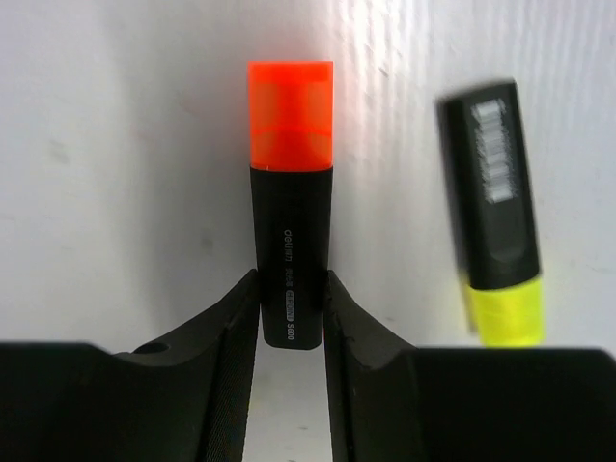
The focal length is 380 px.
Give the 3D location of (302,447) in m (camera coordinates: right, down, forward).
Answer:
(-0.003, 0.115, 0.198)

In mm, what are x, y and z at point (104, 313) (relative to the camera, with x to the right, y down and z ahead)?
(-91, 37, 167)

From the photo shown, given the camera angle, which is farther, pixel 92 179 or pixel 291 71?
pixel 92 179

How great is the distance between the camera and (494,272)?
142 mm

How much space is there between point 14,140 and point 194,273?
8.2cm

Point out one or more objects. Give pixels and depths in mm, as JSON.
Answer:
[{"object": "orange cap", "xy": [292, 115], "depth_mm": 110}, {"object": "black highlighter", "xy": [292, 241], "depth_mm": 126}, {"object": "yellow cap", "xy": [511, 314], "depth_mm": 149}]

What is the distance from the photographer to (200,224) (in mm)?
151

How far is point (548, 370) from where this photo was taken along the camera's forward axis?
0.106ft

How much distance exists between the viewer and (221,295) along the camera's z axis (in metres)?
0.163

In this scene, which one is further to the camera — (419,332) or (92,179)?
(419,332)

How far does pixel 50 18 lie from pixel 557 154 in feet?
0.598

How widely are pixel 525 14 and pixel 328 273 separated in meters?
0.109

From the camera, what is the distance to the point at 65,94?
0.132m

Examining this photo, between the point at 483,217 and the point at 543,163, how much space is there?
1.28 inches

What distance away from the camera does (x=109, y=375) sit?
0.040 m

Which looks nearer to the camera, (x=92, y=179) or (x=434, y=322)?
(x=92, y=179)

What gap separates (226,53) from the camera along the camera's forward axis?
12.7 centimetres

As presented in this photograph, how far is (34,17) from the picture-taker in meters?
0.124
